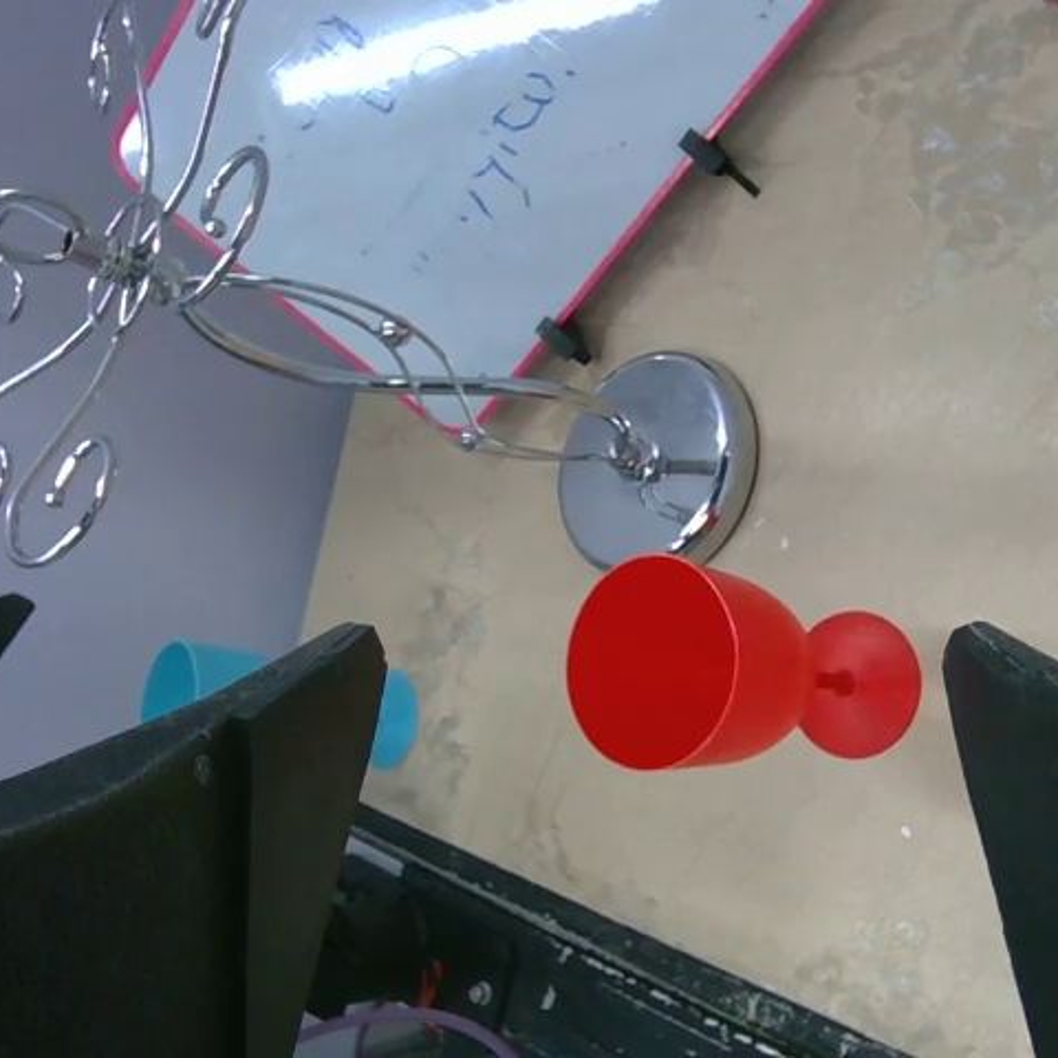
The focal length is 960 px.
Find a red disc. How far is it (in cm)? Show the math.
Location: (865, 660)
Endpoints: (858, 756), (869, 613)
Size in pixels = √((869 - 858)² + (756 - 613)²) = 143 px
Actual size ≈ 7.2 cm
Distance from the camera = focal length · actual size / size in pixels = 960 · 7.2 / 143 = 48.3 cm
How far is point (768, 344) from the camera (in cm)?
56.9
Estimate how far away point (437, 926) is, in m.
0.64
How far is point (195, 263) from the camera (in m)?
0.78
